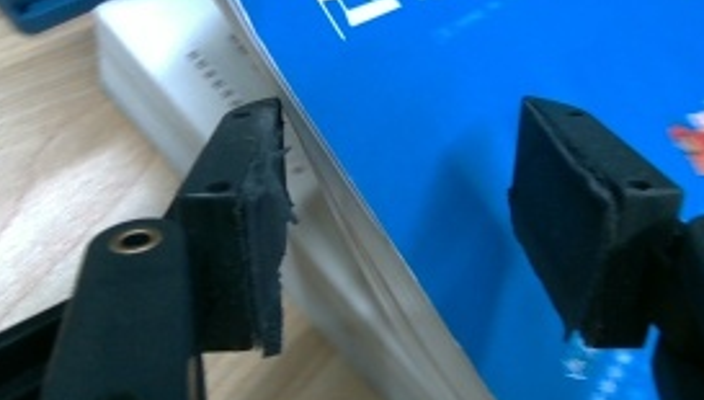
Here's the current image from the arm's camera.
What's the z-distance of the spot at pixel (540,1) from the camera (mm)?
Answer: roughly 164 mm
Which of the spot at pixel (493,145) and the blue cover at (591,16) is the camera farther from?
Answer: the blue cover at (591,16)
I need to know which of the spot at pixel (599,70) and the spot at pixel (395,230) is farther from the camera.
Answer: the spot at pixel (599,70)
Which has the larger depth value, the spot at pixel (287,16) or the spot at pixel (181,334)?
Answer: the spot at pixel (287,16)
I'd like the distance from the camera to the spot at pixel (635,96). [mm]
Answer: roughly 157 mm
